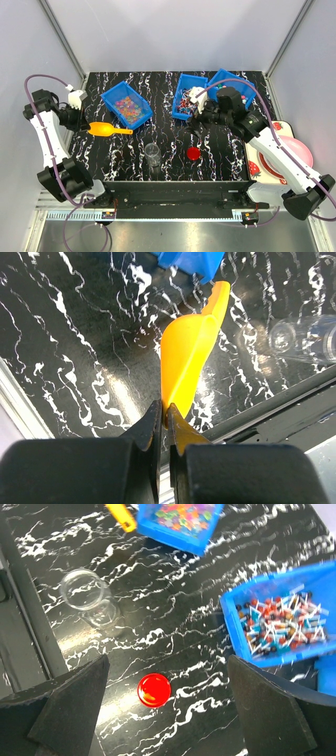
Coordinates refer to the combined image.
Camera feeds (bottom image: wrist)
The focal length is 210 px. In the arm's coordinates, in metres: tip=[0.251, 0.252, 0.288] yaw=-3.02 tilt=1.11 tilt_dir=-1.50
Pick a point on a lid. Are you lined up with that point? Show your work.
Lid: at (154, 689)
Where the gripper would land if lowered vertically: (156, 673)
Offset right in the picture ~ -0.005 m
Offset up in the picture ~ -0.031 m
Picture right, in the arm's axes = (cos(yaw), sin(yaw)) = (cos(-3.02), sin(-3.02)) = (-0.993, -0.121)
Picture up, in the arm's axes = (-sin(yaw), cos(yaw)) = (0.121, -0.993)
Move = offset right * picture right + offset up * picture up = -0.005 * (-0.993, -0.121) + (-0.031) * (0.121, -0.993) = (0.001, 0.031) m
New position = tip + move = (0.251, 0.252) + (0.001, 0.031) = (0.252, 0.283) m
Distance to move = sqrt(0.001**2 + 0.031**2) = 0.031 m
Lined up (within 0.02 m)? 0.031 >= 0.02, so no
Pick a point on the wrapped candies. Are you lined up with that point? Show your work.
Wrapped candies: at (278, 622)
Where the gripper would land if lowered vertically: (156, 673)
Offset right in the picture ~ 0.258 m
Offset up in the picture ~ 0.106 m
Picture right, in the arm's axes = (cos(yaw), sin(yaw)) = (cos(-3.02), sin(-3.02)) = (-0.993, -0.121)
Picture up, in the arm's axes = (-sin(yaw), cos(yaw)) = (0.121, -0.993)
Move = offset right * picture right + offset up * picture up = 0.258 * (-0.993, -0.121) + 0.106 * (0.121, -0.993) = (-0.243, -0.136) m
New position = tip + move = (0.251, 0.252) + (-0.243, -0.136) = (0.008, 0.116) m
Distance to move = sqrt((-0.243)**2 + (-0.136)**2) = 0.278 m
Lined up (within 0.02 m)? 0.278 >= 0.02, so no
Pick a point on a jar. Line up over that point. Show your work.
Jar: at (82, 591)
Where the gripper would land if lowered vertically: (156, 673)
Offset right in the picture ~ -0.130 m
Offset up in the picture ~ 0.135 m
Picture right, in the arm's axes = (cos(yaw), sin(yaw)) = (cos(-3.02), sin(-3.02)) = (-0.993, -0.121)
Picture up, in the arm's axes = (-sin(yaw), cos(yaw)) = (0.121, -0.993)
Move = offset right * picture right + offset up * picture up = -0.130 * (-0.993, -0.121) + 0.135 * (0.121, -0.993) = (0.145, -0.118) m
New position = tip + move = (0.251, 0.252) + (0.145, -0.118) = (0.396, 0.134) m
Distance to move = sqrt(0.145**2 + (-0.118)**2) = 0.187 m
Already lined up (within 0.02 m)? 0.187 >= 0.02, so no
